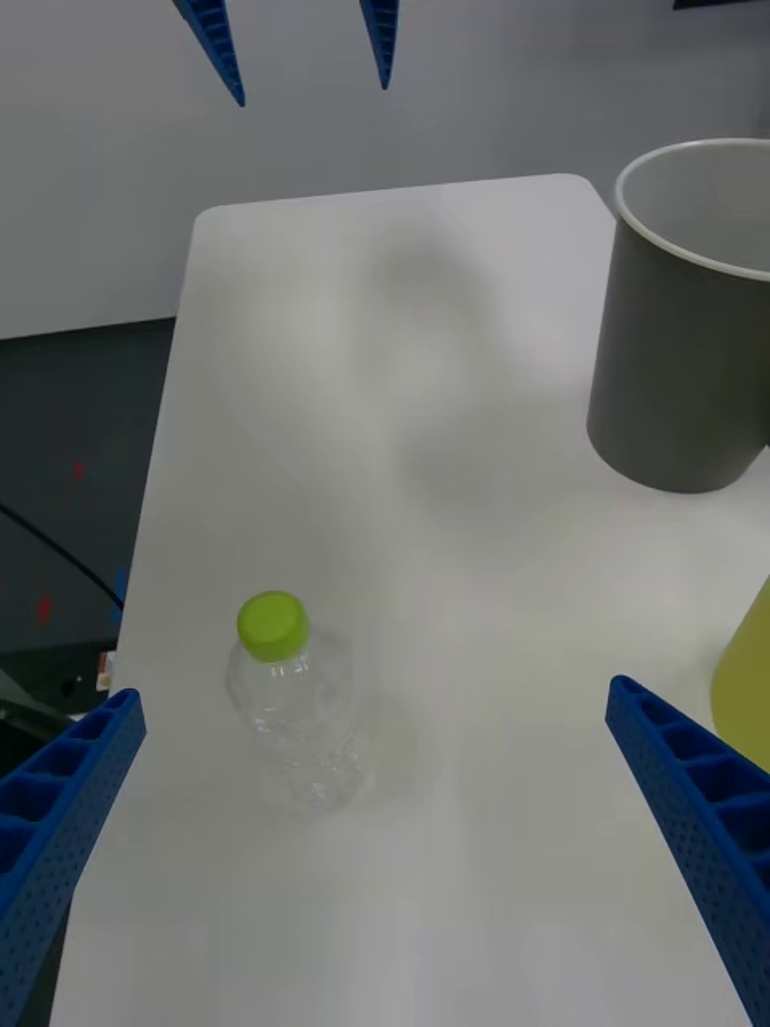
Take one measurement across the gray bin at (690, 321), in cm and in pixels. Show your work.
Real size ~ 28.3 cm
Edge pixels: (678, 145), (678, 491)
Size in the image = 491 - 145 = 346 px
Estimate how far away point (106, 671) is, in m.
1.090
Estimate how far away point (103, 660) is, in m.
1.103
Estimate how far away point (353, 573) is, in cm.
53.2
